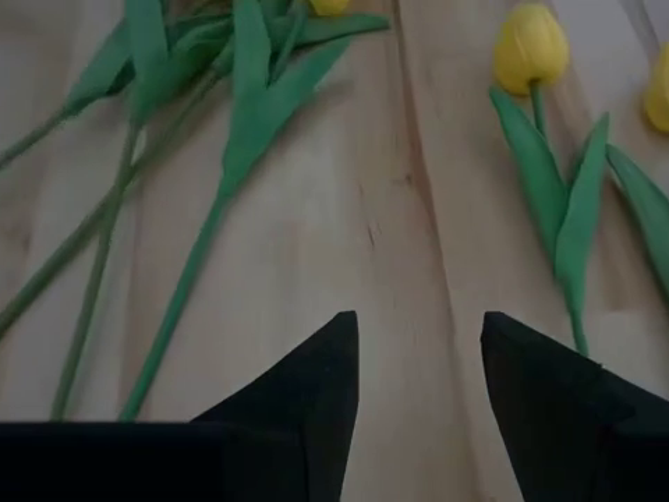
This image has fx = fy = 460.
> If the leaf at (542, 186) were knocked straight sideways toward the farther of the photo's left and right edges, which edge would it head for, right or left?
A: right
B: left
B: left
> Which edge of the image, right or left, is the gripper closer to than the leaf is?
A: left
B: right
A: left
